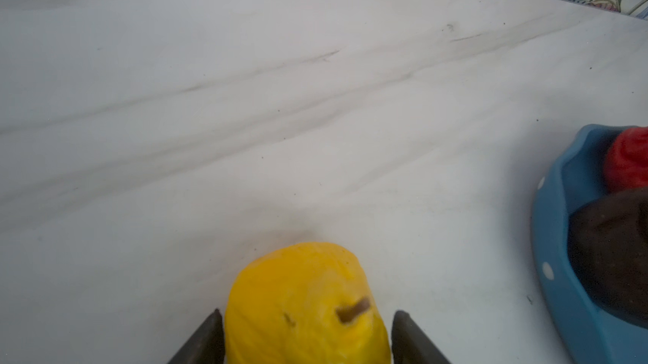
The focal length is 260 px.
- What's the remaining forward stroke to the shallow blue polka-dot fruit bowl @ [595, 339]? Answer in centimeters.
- About 0.7 cm along the axis.
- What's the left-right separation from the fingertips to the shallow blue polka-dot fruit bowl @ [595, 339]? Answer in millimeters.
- Maybe 123 mm to the right.
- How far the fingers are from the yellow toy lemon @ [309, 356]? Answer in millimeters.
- 28 mm from the fingertips.
